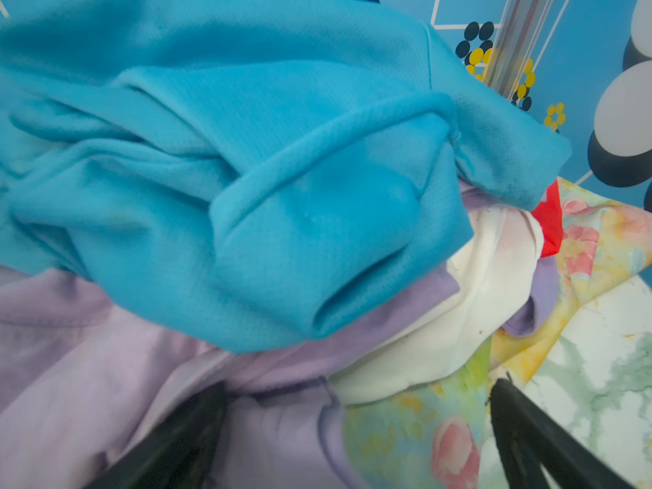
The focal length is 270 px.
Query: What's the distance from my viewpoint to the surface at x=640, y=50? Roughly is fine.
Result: Approximately 8 inches
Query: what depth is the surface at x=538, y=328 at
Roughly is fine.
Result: Approximately 6 inches
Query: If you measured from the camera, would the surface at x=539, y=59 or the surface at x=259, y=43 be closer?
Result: The surface at x=259, y=43
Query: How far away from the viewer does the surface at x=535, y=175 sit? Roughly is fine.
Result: Approximately 4 inches
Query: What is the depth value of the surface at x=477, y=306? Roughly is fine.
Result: Approximately 5 inches
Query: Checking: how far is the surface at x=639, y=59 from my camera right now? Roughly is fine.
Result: Approximately 8 inches
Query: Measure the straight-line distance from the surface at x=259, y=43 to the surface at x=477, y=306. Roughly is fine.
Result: Approximately 6 inches
